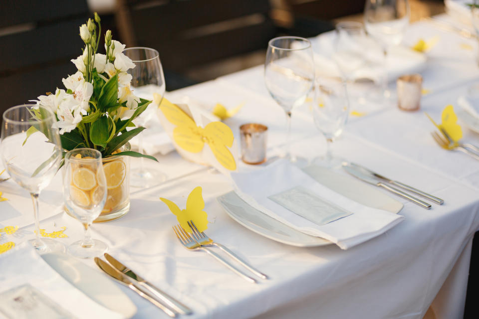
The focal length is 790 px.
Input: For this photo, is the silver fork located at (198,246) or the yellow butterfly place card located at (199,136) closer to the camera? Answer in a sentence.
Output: It's the silver fork.
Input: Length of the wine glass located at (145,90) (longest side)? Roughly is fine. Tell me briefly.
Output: Roughly 0.2 m at its longest.
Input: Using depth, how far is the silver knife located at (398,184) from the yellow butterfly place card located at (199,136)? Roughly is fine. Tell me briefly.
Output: 0.3 m or so.
